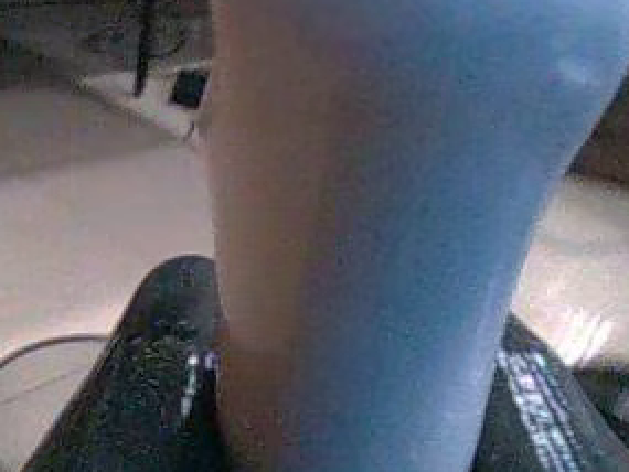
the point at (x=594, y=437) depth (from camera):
3 inches
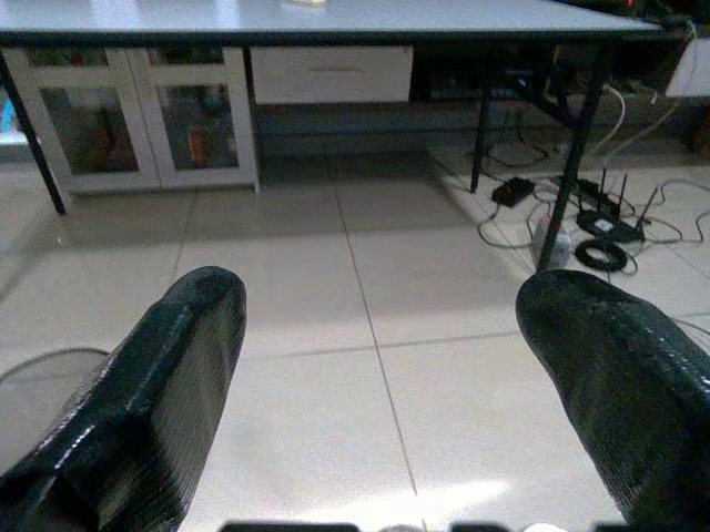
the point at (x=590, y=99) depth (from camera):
38 inches
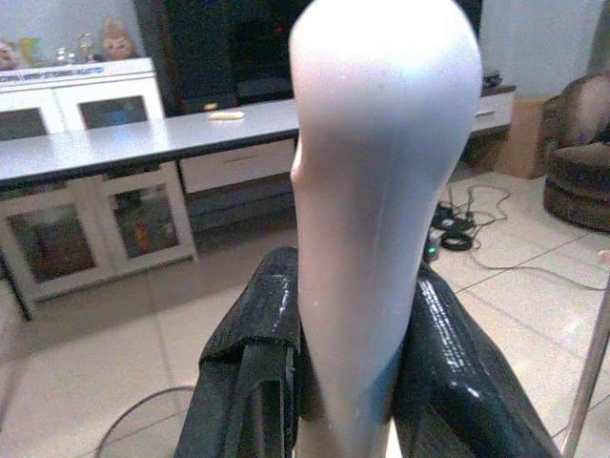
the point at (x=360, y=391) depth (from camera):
3 inches
